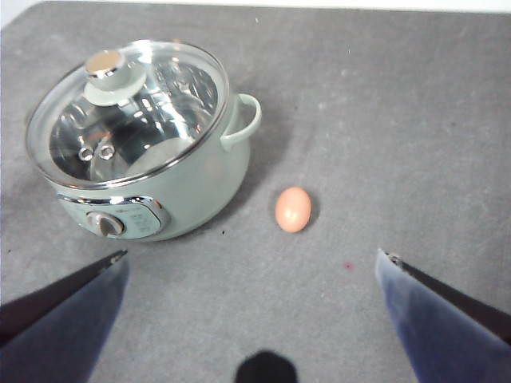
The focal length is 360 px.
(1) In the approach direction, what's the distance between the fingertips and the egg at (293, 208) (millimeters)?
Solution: 268 millimeters
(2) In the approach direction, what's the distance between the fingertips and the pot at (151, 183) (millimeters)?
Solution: 223 millimeters
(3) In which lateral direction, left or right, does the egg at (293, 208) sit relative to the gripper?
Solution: Right
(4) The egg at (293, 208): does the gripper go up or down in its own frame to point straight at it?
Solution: Down
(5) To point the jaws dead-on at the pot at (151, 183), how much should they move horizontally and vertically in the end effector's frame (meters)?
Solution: Left by 0.110 meters, then down by 0.052 meters
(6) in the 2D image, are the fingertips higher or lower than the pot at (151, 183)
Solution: Lower
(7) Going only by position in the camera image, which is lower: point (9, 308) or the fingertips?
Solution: Point (9, 308)
